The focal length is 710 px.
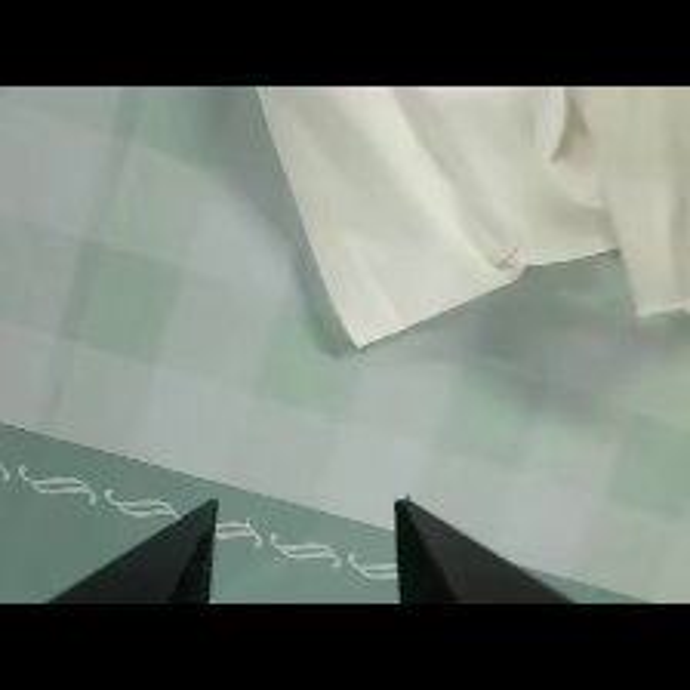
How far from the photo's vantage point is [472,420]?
30.8 cm

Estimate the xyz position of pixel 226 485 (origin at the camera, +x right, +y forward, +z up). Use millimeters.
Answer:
(-31, 303, -44)

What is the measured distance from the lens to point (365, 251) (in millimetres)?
285

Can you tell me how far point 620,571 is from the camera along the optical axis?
12.98 inches

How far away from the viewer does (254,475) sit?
303 millimetres

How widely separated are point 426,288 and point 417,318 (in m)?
0.013

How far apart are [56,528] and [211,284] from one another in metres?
0.122

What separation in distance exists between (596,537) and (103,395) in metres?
0.230

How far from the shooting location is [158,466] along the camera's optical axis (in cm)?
29.9

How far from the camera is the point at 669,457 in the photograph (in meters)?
0.320

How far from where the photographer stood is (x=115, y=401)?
29.2 cm

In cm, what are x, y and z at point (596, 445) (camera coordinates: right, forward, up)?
(13.3, 31.6, -2.8)

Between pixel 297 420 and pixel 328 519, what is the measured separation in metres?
0.047

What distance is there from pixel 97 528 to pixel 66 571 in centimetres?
2.3

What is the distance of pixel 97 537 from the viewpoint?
302 mm

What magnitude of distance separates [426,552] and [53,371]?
0.603ft

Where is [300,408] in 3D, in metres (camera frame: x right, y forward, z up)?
(0.000, 0.300, -0.011)

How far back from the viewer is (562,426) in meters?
0.313
